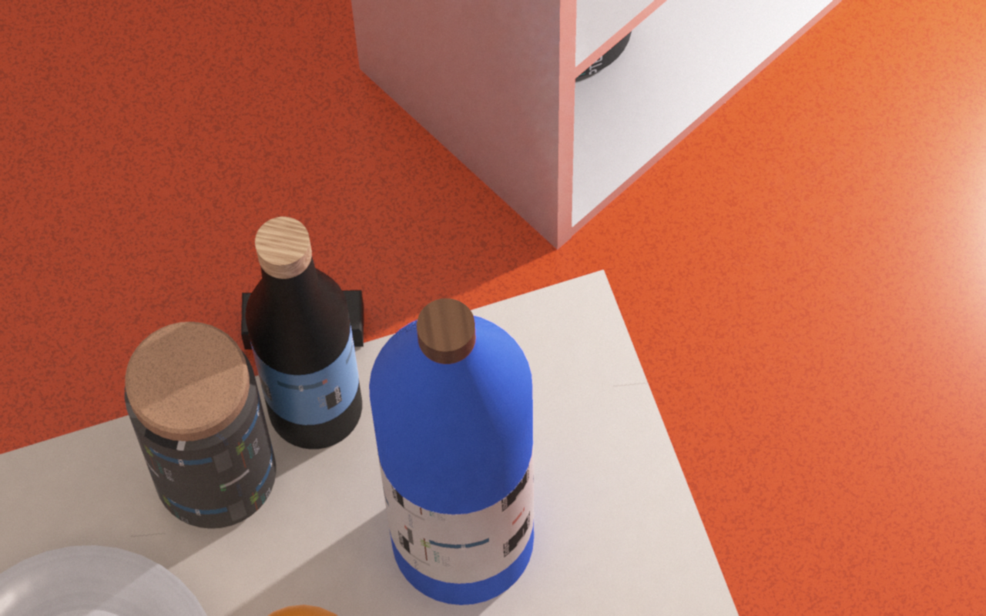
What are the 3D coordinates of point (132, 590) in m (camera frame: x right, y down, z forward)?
(-0.219, 0.172, 1.586)

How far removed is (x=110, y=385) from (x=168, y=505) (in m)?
0.10

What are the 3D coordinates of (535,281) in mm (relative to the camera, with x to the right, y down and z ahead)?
(28, -17, 1684)

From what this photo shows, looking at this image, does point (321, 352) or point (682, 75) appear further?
point (682, 75)

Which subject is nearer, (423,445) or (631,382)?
(423,445)

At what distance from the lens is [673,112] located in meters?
1.72

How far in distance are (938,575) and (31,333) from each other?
0.59 m

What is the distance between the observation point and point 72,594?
1589 millimetres

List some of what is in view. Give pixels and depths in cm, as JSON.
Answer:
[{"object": "jar", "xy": [200, 424], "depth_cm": 147.8}]

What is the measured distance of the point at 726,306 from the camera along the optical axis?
1673 mm

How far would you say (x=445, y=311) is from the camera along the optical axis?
133.1cm

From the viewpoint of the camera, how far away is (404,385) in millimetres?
1364

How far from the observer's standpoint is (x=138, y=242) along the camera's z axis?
170.1 centimetres

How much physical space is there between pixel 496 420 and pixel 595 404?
0.915 feet

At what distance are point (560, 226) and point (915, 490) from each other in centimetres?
27.9

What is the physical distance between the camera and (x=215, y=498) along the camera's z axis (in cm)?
156.4

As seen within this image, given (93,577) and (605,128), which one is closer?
(93,577)

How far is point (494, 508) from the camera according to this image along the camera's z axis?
1457 mm
